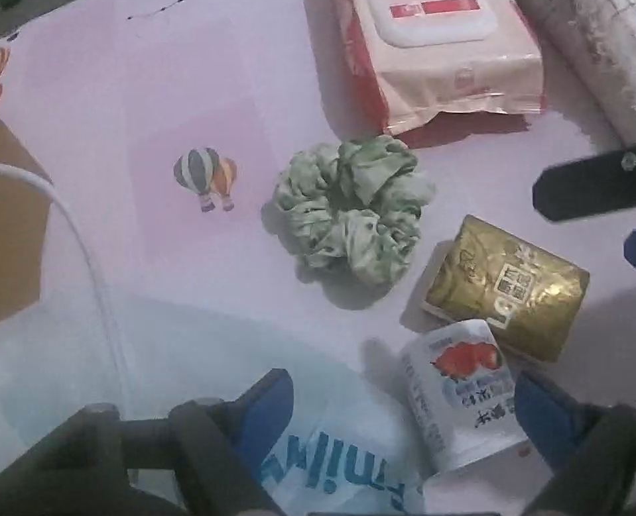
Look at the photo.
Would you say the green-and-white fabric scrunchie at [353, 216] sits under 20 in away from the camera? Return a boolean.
True
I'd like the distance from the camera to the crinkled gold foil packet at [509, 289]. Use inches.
8.9 in.
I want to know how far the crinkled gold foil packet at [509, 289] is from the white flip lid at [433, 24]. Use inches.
6.5 in.
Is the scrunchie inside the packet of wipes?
No, the scrunchie is lying out on the pale pink surface.
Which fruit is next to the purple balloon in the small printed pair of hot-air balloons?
No purple balloon; they're green-and-white and orange
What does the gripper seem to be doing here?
It seems to be reaching to pick up one of the small items on the table.
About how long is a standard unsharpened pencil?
A standard unsharpened pencil is about 19 centimetres long.
